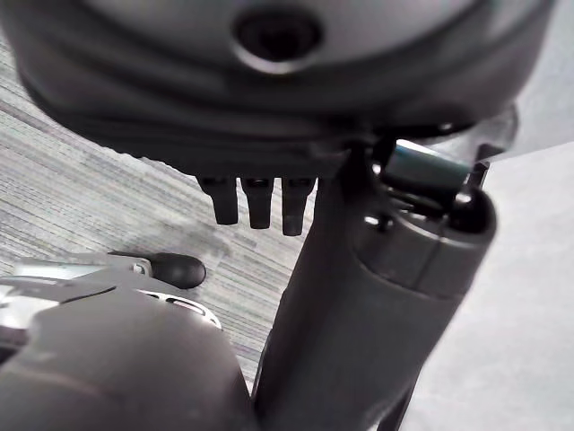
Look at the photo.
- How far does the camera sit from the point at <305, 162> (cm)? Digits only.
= 6.6
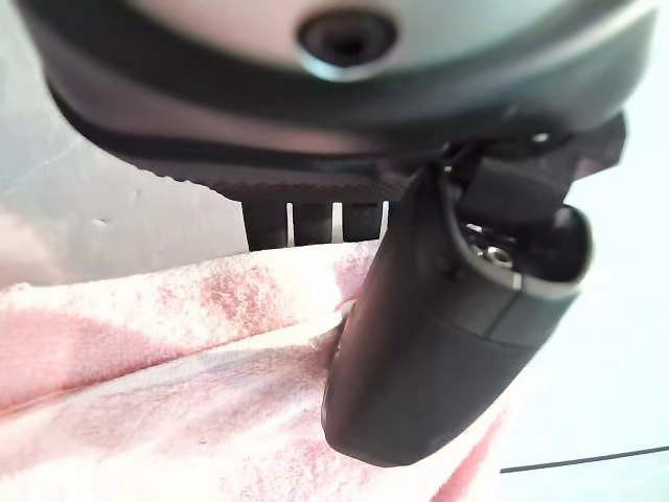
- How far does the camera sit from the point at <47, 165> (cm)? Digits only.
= 18.1
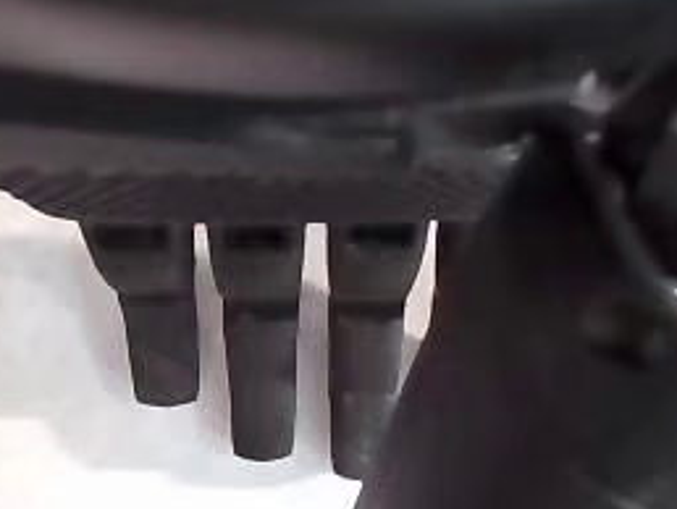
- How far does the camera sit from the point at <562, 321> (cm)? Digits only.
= 5.4
